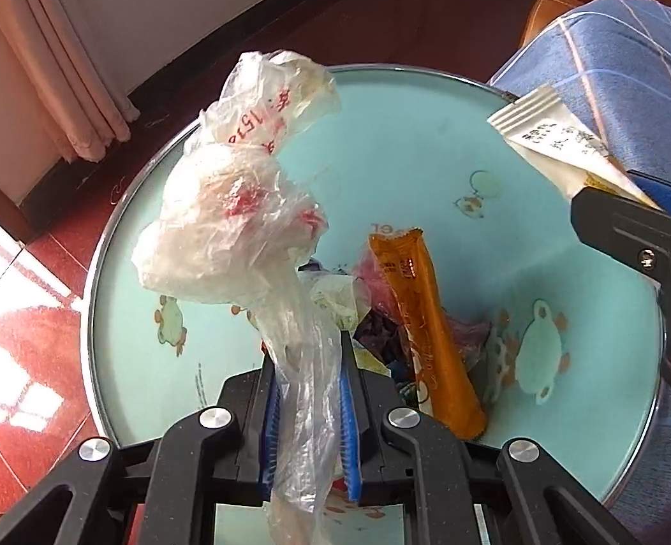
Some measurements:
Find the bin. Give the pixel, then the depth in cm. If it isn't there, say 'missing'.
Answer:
<440, 146>, 20 centimeters
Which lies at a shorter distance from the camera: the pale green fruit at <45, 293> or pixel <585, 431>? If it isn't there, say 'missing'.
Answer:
missing
